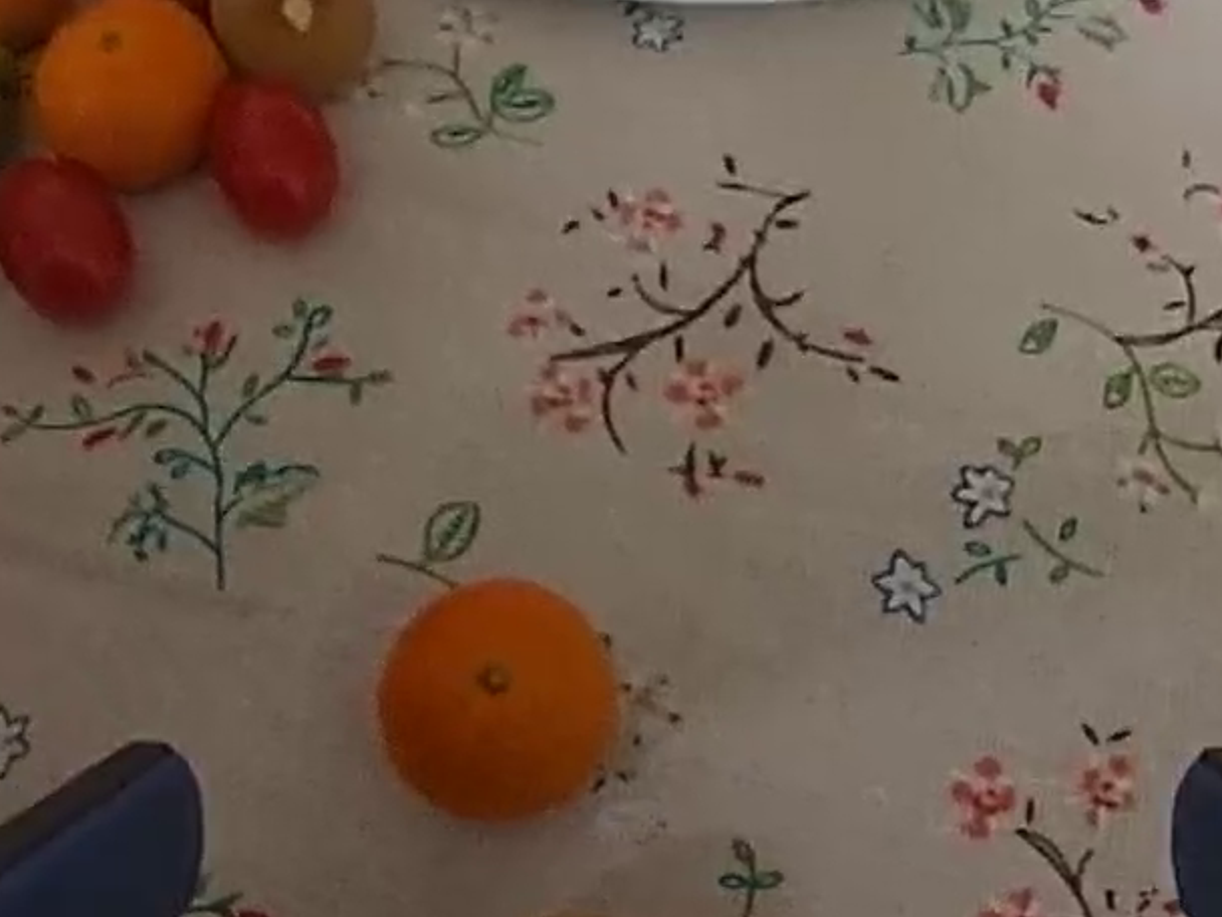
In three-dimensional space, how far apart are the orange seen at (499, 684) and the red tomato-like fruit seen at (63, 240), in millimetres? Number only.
101

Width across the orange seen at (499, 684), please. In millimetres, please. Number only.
30

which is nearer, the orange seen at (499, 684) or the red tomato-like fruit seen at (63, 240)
orange

